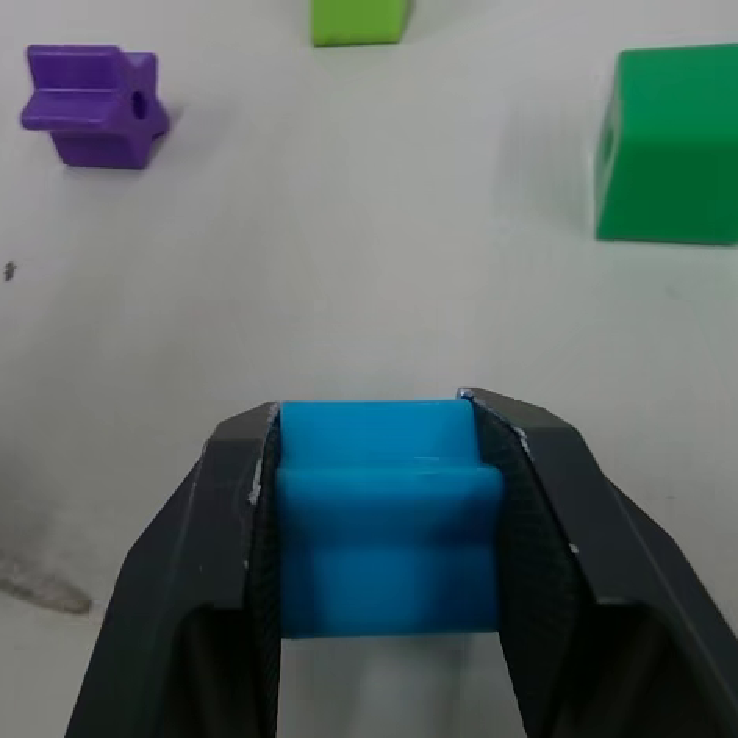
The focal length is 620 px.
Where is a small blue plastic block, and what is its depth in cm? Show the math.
Pixel: (388, 518)
Endpoints: (388, 402), (392, 633)
Size in pixels = √((392 - 388)² + (633 - 402)²) = 231 px
Physical size ≈ 3.1 cm
Distance = focal length × physical size / size in pixels = 620 × 3.1 / 231 = 8.3 cm
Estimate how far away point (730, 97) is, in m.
0.116
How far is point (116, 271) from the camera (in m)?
0.162
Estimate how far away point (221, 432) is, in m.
0.080
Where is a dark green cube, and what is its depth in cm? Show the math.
Pixel: (688, 141)
Endpoints: (697, 46), (697, 244)
Size in pixels = 244 - 46 = 198 px
Physical size ≈ 4.0 cm
Distance = focal length × physical size / size in pixels = 620 × 4.0 / 198 = 12.5 cm
